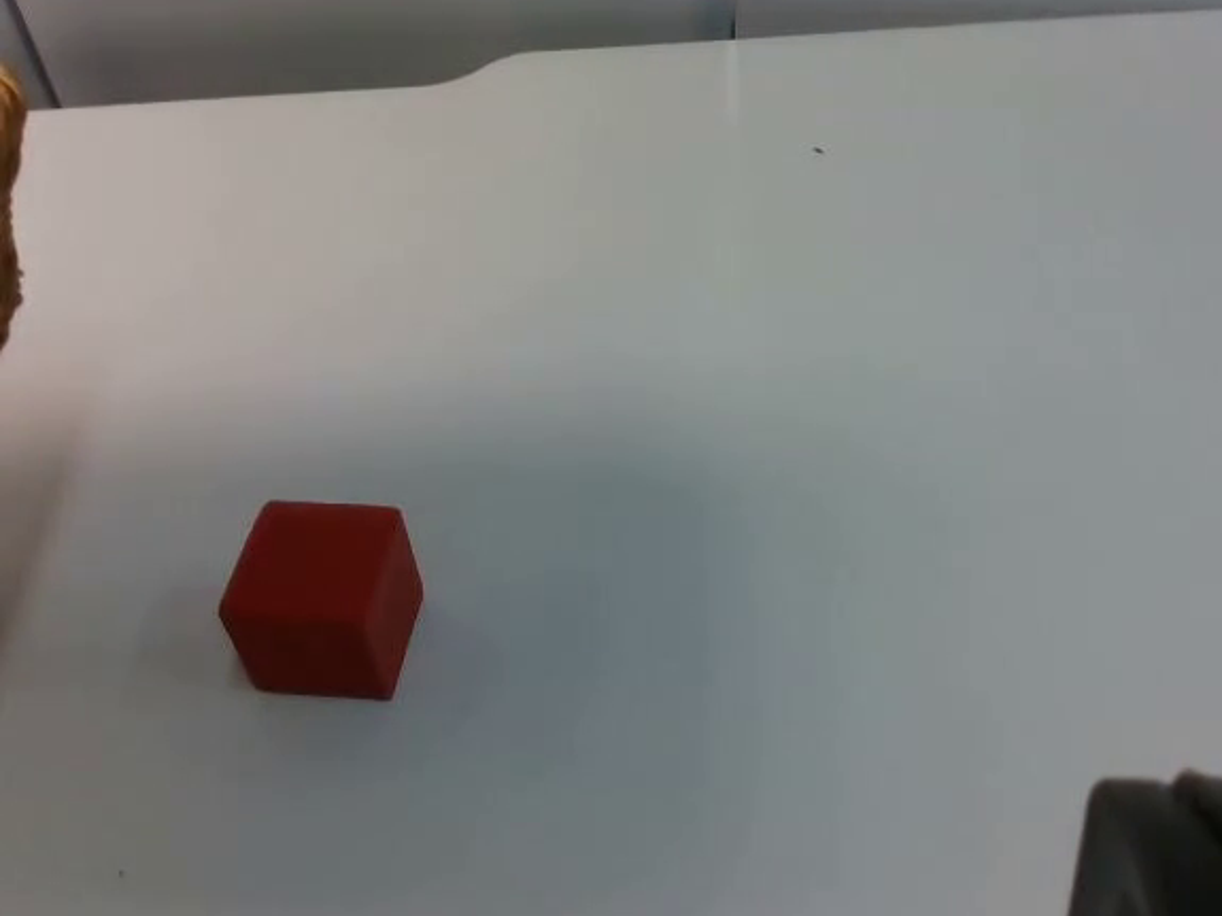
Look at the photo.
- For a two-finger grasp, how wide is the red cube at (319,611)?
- 7.0 centimetres
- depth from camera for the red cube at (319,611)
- 42.5 centimetres
